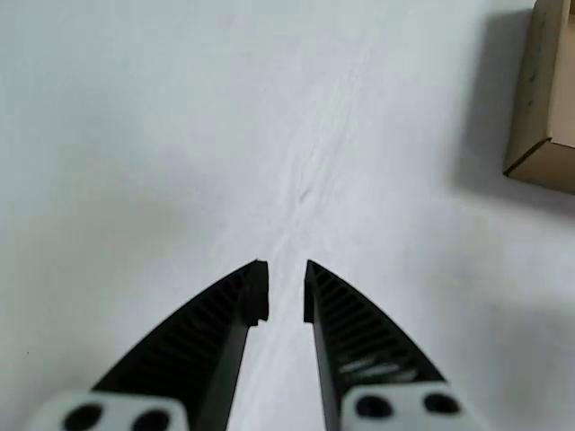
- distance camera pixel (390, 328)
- 9.7 centimeters
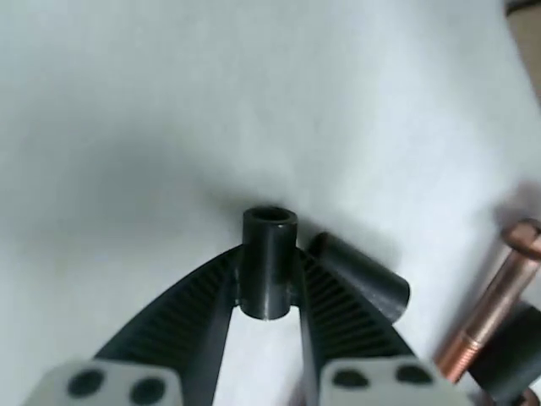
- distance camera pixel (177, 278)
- 14.2 centimeters
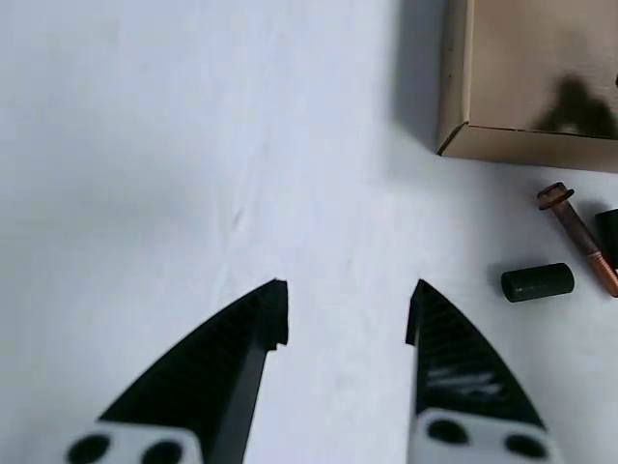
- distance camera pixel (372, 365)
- 24.9 centimeters
